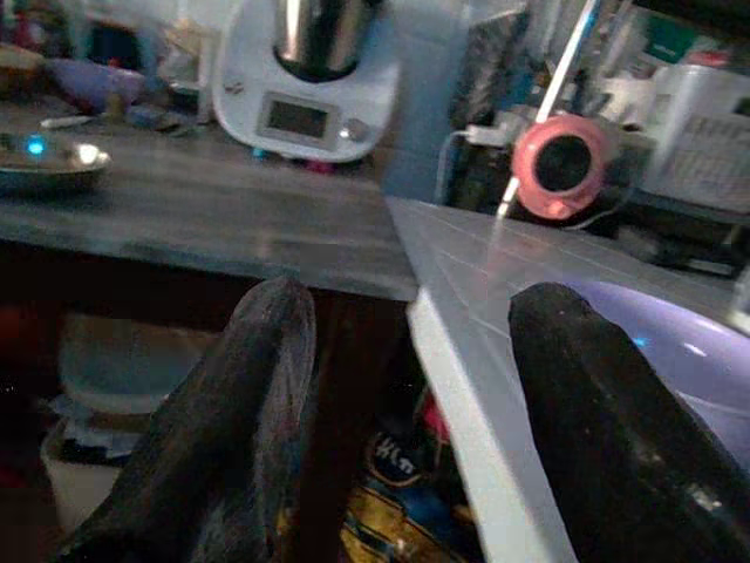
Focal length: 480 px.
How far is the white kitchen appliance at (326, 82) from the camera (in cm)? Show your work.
Real span ≈ 28.0 cm
Edge pixels: (212, 82), (397, 82)
Span in the image = 397 − 212 = 185 px
Depth = focal length × real span / span in the image = 480 × 28.0 / 185 = 72.6 cm
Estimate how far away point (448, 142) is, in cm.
97.0
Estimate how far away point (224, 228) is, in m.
0.422
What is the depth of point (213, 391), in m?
0.062
